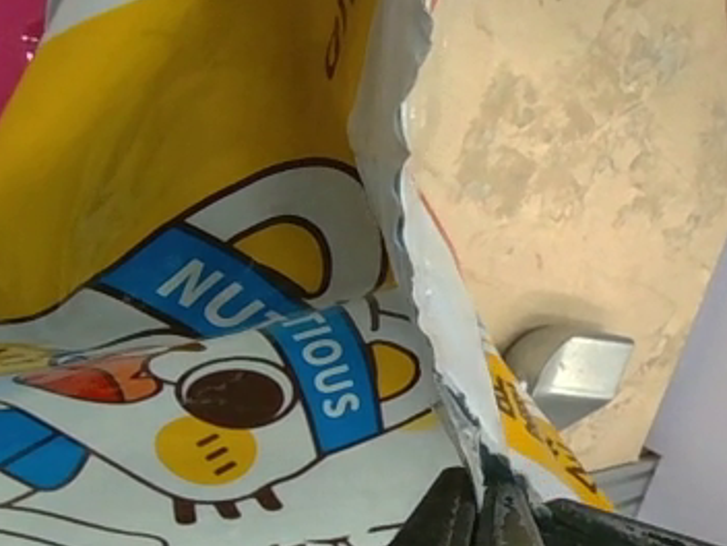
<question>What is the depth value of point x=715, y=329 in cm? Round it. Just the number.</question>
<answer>81</answer>
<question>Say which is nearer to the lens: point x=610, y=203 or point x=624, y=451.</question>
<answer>point x=610, y=203</answer>
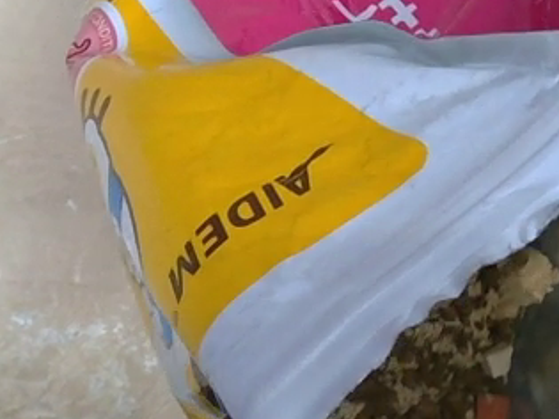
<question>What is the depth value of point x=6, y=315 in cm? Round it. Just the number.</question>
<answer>41</answer>
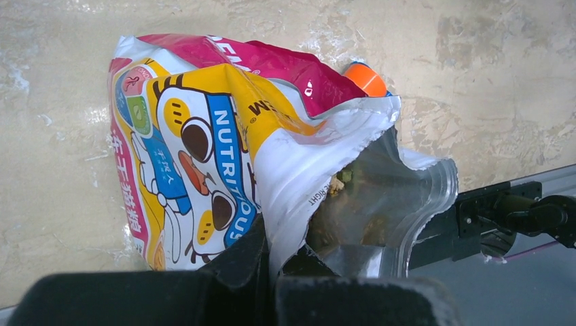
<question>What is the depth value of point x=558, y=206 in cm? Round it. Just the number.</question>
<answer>43</answer>
